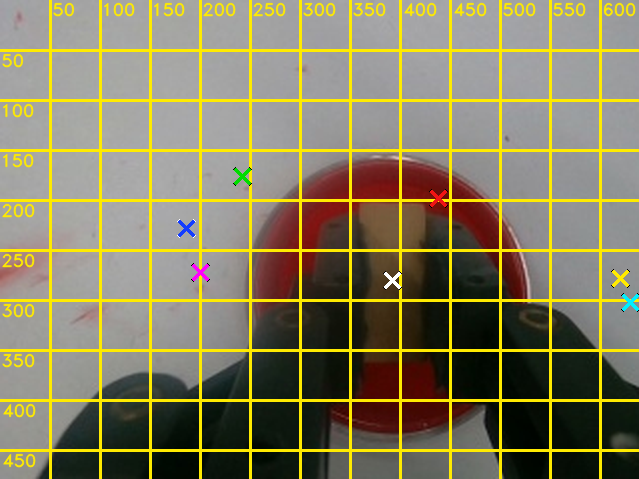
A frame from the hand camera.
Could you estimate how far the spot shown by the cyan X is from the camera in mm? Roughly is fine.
132
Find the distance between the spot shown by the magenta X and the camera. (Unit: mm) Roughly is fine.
139
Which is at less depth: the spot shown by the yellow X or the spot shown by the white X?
spot shown by the white X
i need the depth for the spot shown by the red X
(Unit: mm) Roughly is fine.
129
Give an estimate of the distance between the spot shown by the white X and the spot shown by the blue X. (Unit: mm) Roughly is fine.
75
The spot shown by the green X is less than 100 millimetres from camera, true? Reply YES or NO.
NO
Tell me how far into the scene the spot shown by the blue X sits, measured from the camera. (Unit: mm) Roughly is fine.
142
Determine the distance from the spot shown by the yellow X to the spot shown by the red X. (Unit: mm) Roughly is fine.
67
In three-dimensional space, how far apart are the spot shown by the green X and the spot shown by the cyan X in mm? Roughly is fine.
132
